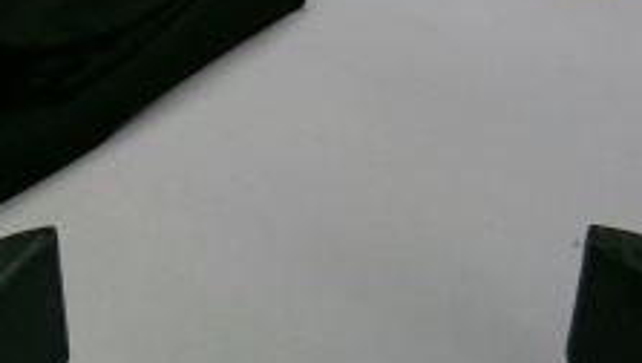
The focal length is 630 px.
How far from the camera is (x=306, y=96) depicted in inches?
10.01

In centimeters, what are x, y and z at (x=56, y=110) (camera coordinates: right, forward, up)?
(-9.4, 21.5, 2.5)

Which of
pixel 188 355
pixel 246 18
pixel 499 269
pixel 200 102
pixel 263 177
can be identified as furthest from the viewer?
pixel 246 18

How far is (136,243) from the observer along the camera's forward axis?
189 millimetres

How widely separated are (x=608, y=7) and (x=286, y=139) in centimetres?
19.7

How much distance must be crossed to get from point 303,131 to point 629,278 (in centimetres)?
15.9

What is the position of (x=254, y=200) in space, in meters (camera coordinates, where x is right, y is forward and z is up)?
(-0.022, 0.206, -0.006)

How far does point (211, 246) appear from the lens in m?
0.190

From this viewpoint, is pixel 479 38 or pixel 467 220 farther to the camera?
pixel 479 38

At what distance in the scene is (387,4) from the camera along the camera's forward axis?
0.319m

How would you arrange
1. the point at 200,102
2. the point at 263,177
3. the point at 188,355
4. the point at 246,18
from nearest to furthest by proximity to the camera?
the point at 188,355, the point at 263,177, the point at 200,102, the point at 246,18

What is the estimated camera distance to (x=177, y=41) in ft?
0.824

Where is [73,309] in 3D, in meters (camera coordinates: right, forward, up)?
(-0.069, 0.168, -0.036)

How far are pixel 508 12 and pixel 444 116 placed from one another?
0.326ft

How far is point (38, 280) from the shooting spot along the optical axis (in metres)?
0.083

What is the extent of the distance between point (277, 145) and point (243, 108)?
2.7 cm

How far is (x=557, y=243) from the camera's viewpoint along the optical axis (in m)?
0.203

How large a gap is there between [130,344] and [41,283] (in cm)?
8.4

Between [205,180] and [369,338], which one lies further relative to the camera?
[205,180]

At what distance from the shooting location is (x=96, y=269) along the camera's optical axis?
0.589 feet

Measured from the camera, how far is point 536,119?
0.827ft

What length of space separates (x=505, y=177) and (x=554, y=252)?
3.5 cm
